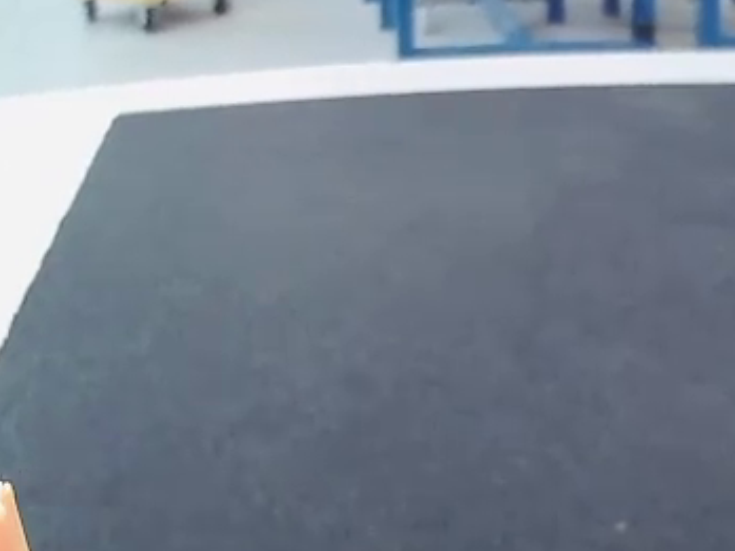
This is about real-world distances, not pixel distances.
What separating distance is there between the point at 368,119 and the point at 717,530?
1.817ft

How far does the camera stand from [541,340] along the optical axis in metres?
0.575

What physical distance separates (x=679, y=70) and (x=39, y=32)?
4307 mm

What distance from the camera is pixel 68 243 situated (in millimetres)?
723

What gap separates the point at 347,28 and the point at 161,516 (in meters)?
4.142

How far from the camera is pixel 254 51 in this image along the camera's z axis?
13.813ft

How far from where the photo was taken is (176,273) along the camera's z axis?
0.672m

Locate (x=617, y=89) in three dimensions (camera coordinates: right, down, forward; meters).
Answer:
(0.212, -0.160, 0.972)

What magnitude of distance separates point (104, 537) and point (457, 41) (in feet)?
11.962

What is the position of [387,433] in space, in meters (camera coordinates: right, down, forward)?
(0.008, 0.069, 0.505)

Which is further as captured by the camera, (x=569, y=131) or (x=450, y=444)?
(x=569, y=131)

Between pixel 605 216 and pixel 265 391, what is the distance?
277 mm

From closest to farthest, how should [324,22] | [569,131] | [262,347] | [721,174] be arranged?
[262,347] → [721,174] → [569,131] → [324,22]

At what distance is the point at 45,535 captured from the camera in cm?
44.6

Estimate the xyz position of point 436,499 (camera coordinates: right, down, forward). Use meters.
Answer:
(0.027, 0.089, 0.461)

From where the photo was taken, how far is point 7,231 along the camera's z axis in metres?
0.752

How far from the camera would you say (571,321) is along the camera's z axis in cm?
59.2

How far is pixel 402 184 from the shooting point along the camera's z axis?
78.1 cm

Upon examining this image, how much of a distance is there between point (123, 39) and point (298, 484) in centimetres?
434.7

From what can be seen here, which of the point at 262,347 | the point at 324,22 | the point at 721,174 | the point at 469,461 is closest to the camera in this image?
the point at 469,461

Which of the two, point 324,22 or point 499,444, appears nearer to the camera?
point 499,444

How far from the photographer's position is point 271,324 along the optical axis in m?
0.608

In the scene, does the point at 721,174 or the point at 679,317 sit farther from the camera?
the point at 721,174
